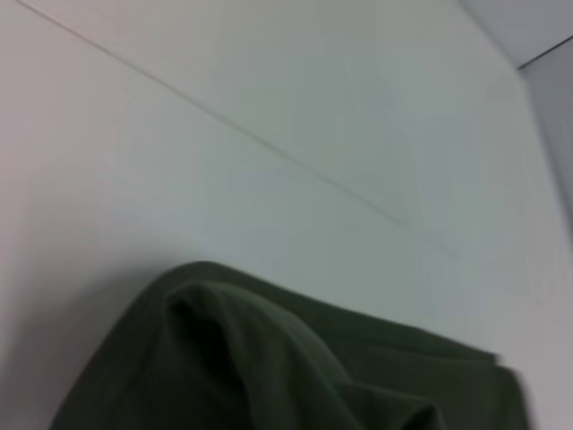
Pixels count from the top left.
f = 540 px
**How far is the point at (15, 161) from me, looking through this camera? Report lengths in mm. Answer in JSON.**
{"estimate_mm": 270}

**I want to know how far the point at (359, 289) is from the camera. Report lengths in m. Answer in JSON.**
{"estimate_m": 0.456}

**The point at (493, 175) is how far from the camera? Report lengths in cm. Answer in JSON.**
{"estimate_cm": 88.0}

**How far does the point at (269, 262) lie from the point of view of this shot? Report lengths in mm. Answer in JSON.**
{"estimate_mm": 382}

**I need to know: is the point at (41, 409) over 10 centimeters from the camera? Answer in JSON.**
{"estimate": true}

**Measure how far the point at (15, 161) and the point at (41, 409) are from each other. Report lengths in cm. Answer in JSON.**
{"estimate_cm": 11.8}

